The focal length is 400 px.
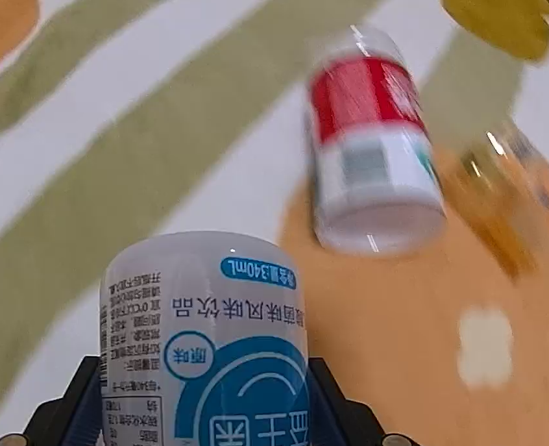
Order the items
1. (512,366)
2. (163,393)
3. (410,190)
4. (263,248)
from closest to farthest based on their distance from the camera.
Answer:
1. (163,393)
2. (263,248)
3. (410,190)
4. (512,366)

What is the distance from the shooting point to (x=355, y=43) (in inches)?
8.11

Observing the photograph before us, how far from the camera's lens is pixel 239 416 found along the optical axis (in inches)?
3.38

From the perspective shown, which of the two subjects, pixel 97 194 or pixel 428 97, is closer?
pixel 97 194

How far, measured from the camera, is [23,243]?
185mm

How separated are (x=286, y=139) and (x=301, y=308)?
143mm

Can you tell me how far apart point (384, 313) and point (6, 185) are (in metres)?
0.23

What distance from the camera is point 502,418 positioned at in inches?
6.99

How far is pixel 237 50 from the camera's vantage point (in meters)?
0.26

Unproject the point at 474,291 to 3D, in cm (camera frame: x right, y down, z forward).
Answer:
(11.7, 3.6, 20.8)

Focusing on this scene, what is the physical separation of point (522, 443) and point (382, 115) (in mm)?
195

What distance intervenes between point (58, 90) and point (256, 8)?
0.16 m

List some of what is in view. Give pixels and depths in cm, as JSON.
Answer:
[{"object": "striped flower blanket", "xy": [71, 82], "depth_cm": 24.2}, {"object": "orange bottle", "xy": [518, 203], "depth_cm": 18.7}, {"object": "red-labelled cup", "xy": [369, 145], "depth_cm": 17.3}]

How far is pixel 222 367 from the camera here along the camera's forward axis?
3.50 inches

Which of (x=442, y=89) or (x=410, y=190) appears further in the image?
(x=442, y=89)

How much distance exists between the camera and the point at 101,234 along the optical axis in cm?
19.8

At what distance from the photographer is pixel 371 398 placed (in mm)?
178

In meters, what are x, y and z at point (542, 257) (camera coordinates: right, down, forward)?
(0.153, 0.014, 0.188)
